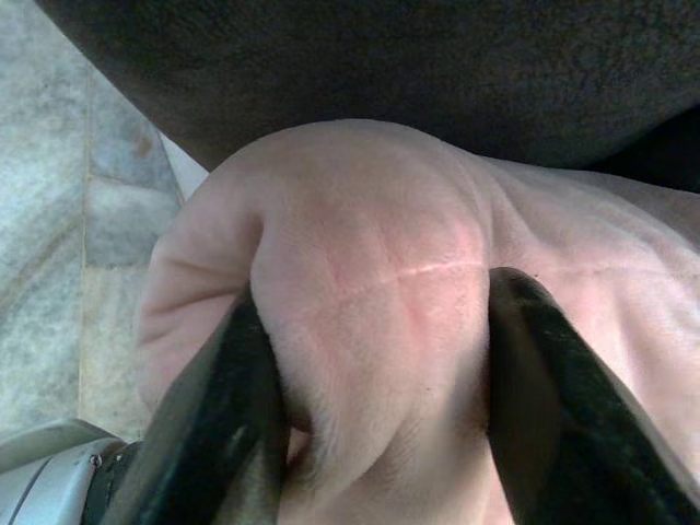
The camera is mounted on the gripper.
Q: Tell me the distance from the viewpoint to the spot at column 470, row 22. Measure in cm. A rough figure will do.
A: The depth of the spot at column 470, row 22 is 10 centimeters.
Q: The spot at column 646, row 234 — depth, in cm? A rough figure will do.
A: The camera sees the spot at column 646, row 234 at a depth of 13 centimeters.
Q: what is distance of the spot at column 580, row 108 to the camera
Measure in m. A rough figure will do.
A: The z-distance from the camera to the spot at column 580, row 108 is 0.14 meters.
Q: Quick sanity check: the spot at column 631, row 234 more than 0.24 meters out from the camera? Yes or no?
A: No.
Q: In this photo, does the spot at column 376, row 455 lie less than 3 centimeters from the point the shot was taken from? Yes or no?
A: No.
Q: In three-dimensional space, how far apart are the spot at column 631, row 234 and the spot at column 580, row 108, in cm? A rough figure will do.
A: From the spot at column 631, row 234 to the spot at column 580, row 108 it is 4 centimeters.
